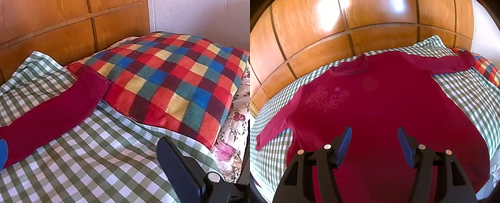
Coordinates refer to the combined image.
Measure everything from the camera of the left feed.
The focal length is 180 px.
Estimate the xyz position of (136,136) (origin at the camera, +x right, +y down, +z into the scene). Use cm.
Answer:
(2.4, 6.8, 34.9)

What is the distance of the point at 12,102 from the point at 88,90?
21.9 cm

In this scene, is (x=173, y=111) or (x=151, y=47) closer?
(x=173, y=111)

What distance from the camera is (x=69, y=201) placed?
0.23 metres

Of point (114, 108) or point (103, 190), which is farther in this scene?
point (114, 108)

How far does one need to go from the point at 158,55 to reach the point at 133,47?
10.1 cm

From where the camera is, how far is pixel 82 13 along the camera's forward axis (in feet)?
1.99

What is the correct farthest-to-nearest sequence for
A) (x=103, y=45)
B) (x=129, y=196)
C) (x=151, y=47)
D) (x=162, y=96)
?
(x=103, y=45) > (x=151, y=47) > (x=162, y=96) > (x=129, y=196)

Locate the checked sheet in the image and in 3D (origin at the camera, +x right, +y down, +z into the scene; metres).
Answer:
[96, 201], at (-0.034, 0.148, 0.237)

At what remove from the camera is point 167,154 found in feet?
0.33

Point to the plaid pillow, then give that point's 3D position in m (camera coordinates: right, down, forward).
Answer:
(173,88), at (0.097, -0.024, 0.353)

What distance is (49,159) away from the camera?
29.8cm

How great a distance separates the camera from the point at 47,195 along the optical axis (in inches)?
9.47

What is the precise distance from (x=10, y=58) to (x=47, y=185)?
1.386ft

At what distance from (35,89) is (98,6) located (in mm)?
415

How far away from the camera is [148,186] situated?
0.805ft

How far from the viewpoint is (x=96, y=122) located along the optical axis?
37.3 cm

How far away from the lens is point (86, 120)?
0.38 m

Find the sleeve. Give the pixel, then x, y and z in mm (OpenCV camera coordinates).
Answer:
[48,115], at (-165, 32, 372)

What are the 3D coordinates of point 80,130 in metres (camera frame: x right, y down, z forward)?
(-0.089, 0.060, 0.360)
